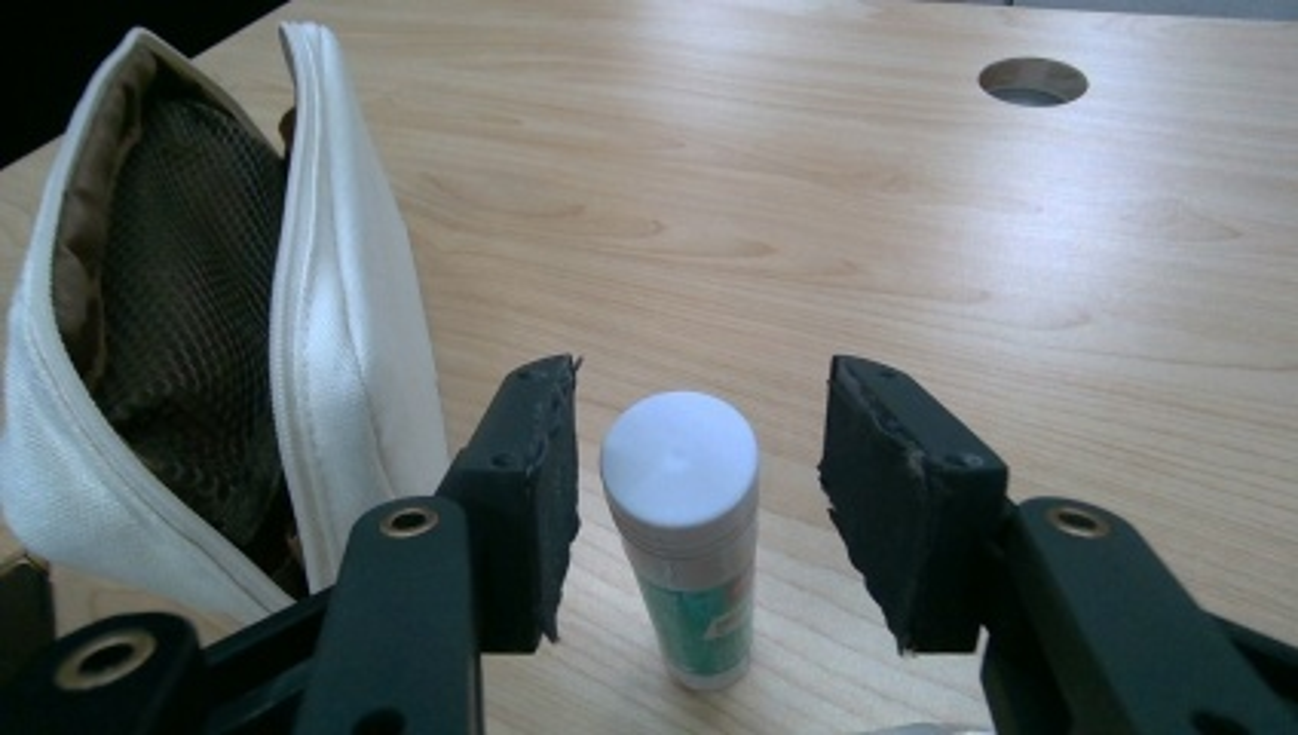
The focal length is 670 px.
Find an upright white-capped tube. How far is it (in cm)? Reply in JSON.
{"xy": [684, 531], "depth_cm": 10.1}
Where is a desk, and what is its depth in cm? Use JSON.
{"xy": [855, 231], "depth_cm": 27.8}
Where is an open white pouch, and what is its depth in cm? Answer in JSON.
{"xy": [329, 307], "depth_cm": 12.9}
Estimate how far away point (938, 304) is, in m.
0.246
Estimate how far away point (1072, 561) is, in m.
0.061
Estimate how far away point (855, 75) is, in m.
0.358
